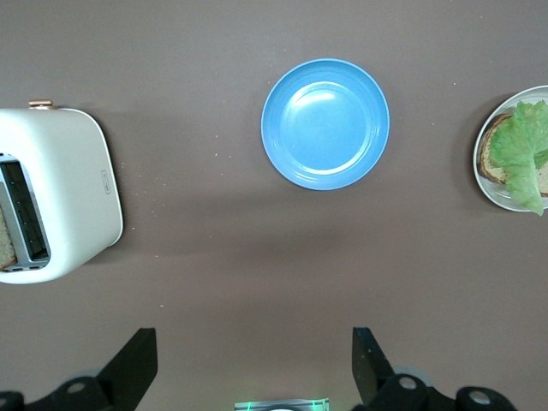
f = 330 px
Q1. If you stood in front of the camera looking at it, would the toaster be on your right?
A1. yes

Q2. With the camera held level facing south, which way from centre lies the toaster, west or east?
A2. east

